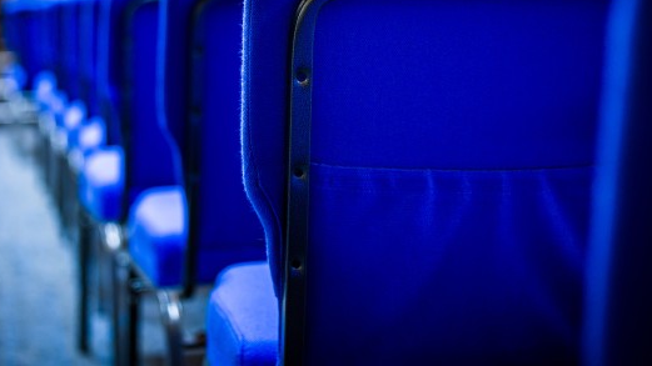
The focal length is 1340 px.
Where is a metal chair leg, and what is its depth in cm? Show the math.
Pixel: (84, 284)
Edge pixels: (83, 351), (84, 219)
Apparent size = √((84 − 83)² + (351 − 219)²) = 132 px
True size ≈ 28.7 cm
Distance = focal length × true size / apparent size = 1340 × 28.7 / 132 = 291.3 cm
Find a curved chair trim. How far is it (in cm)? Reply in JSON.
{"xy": [195, 133], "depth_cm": 195.1}
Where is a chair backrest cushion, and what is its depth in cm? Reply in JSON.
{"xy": [429, 133], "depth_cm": 151.5}
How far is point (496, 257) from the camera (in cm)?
154.7
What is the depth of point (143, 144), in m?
2.337
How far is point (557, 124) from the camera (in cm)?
152.7
